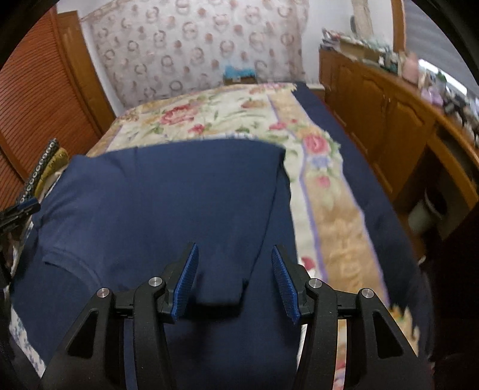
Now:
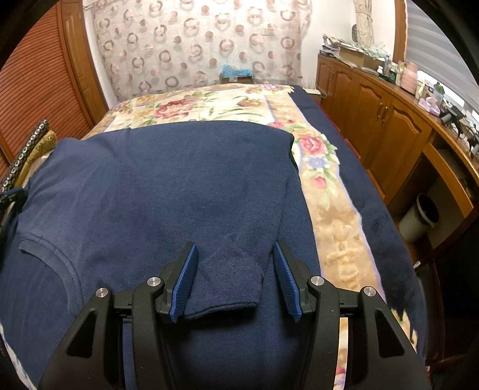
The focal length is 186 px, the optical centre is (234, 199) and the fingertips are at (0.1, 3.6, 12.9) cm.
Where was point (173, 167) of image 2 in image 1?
[176, 182]
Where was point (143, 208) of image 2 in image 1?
[152, 221]
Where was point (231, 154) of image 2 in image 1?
[226, 169]
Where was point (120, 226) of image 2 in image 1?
[135, 238]
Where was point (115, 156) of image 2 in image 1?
[125, 174]
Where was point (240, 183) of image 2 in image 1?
[234, 195]
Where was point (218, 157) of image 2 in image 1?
[214, 172]
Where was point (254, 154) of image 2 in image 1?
[246, 169]
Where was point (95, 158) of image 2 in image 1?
[107, 176]
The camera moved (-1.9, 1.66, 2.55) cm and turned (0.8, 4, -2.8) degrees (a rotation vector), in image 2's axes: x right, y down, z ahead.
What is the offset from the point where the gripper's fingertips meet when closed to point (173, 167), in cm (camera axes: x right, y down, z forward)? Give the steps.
Same point in image 1: (176, 182)
Lens distortion: too large to triangulate
Estimated depth: about 16.7 cm
Right of the camera: about -5.7 cm
Down from the camera: about -3.0 cm
From the fingertips = (right, down, depth) - fingertips = (-5.7, -3.0, 16.7) - (0.1, 3.6, 12.9) = (-5.8, -6.6, 3.8) cm
Between the fingers? no
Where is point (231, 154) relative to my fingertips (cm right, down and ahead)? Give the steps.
Same point in image 1: (226, 169)
Lens distortion: small
With the camera's turn undone = (226, 169) rotated by (-0.8, -4, 2.8) degrees = (214, 171)
Parallax in x = 214 - 231 = -17 px
Pixels from centre = 214 - 234 = -20 px
Depth = (focal length * move right - pixels from centre * move ahead) / parallax = (186 * (-1.9) - (-20) * 2.55) / (-17) = (-353.4 - (-51)) / (-17) = -302.4 / (-17) = 17.8 cm
Right of the camera = (x - centre x) * depth / focal length = (231 - 234) * 17.8 / 186 = -0.3 cm
Down from the camera = (y - centre y) * depth / focal length = (154 - 199) * 17.8 / 186 = -4.3 cm
From the fingertips = (right, down, depth) - fingertips = (-0.3, -4.3, 17.8) - (0.1, 3.6, 12.9) = (-0.4, -7.9, 4.9) cm
Between the fingers? no
